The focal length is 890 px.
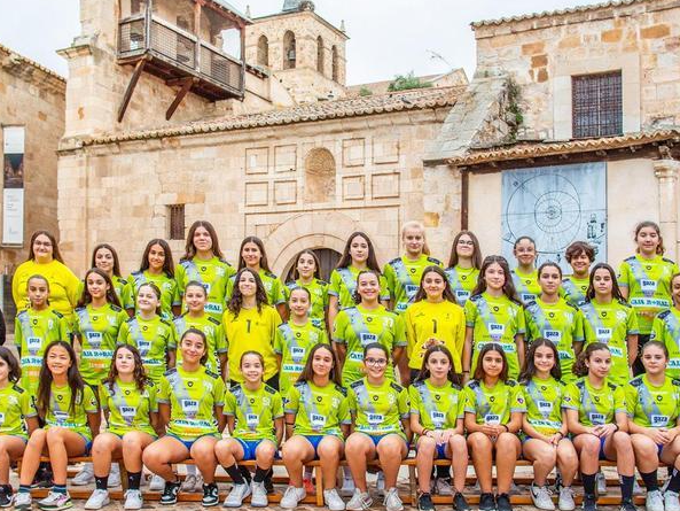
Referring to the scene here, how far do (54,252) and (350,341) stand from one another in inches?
103

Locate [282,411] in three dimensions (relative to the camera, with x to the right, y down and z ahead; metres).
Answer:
(-0.41, 1.13, 6.47)

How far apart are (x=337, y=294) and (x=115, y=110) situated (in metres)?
12.8

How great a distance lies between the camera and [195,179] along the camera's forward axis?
676 inches

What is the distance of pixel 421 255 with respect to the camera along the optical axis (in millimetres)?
7602

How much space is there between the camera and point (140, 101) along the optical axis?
19.7 metres

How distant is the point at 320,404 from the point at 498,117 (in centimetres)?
949

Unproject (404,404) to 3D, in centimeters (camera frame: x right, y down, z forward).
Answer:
(46, 106, 631)

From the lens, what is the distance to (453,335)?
6803 mm

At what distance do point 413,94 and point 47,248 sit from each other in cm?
1154

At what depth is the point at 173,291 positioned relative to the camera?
24.9 feet

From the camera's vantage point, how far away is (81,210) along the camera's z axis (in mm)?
18135

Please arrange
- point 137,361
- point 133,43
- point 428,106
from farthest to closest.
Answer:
point 133,43 → point 428,106 → point 137,361

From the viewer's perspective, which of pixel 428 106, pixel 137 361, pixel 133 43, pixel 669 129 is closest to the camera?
pixel 137 361

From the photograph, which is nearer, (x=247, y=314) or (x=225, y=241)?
(x=247, y=314)

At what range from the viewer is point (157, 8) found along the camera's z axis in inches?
816

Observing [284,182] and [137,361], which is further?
[284,182]

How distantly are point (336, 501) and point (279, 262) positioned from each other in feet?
34.9

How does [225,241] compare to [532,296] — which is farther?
[225,241]

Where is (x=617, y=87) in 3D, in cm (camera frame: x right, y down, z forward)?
(460, -278, 1457)

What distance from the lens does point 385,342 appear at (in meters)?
6.84

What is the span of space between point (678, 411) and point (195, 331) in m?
3.44

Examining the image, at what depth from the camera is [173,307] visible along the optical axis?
25.0ft
